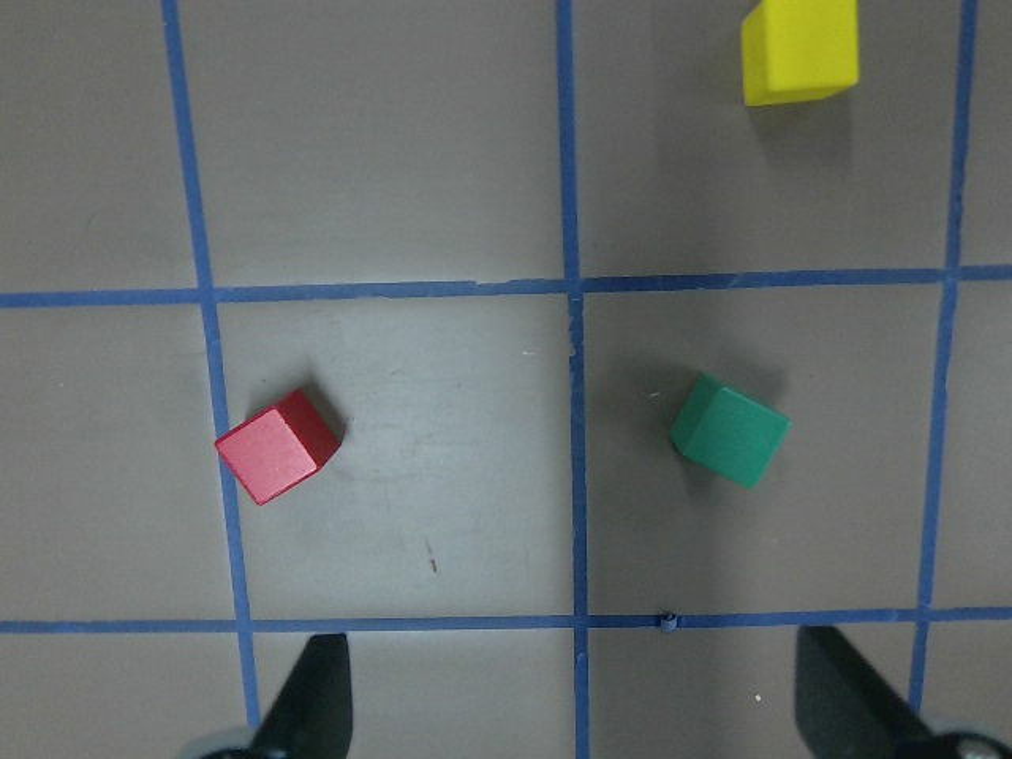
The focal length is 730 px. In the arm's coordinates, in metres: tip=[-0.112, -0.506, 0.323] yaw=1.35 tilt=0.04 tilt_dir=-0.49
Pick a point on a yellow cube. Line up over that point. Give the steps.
Yellow cube: at (799, 43)
Going straight down, the gripper lands at: (538, 392)
Error right in the image: about 0.144 m
Error up in the image: about 0.199 m
Image right, in the arm's axes = (cos(yaw), sin(yaw)) = (cos(1.35), sin(1.35)) = (0.219, 0.976)
Image up, in the arm's axes = (-sin(yaw), cos(yaw)) = (-0.976, 0.219)
Move = error right * image right + error up * image up = 0.144 * (0.219, 0.976) + 0.199 * (-0.976, 0.219) = (-0.163, 0.184) m
Goal = tip + move = (-0.112, -0.506) + (-0.163, 0.184) = (-0.275, -0.322) m
Length of the move = sqrt((-0.163)^2 + 0.184^2) = 0.246 m
Lined up before the move (within 0.02 m)? 0.246 >= 0.02, so no
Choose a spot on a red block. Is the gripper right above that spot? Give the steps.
Red block: at (286, 443)
Going straight down, the gripper lands at: (538, 392)
Error right in the image: about -0.153 m
Error up in the image: about -0.020 m
Image right, in the arm's axes = (cos(yaw), sin(yaw)) = (cos(1.35), sin(1.35)) = (0.219, 0.976)
Image up, in the arm's axes = (-sin(yaw), cos(yaw)) = (-0.976, 0.219)
Move = error right * image right + error up * image up = -0.153 * (0.219, 0.976) + (-0.020) * (-0.976, 0.219) = (-0.014, -0.154) m
Goal = tip + move = (-0.112, -0.506) + (-0.014, -0.154) = (-0.126, -0.660) m
Length of the move = sqrt((-0.014)^2 + (-0.154)^2) = 0.155 m
Lined up (within 0.02 m)? 0.155 >= 0.02, so no
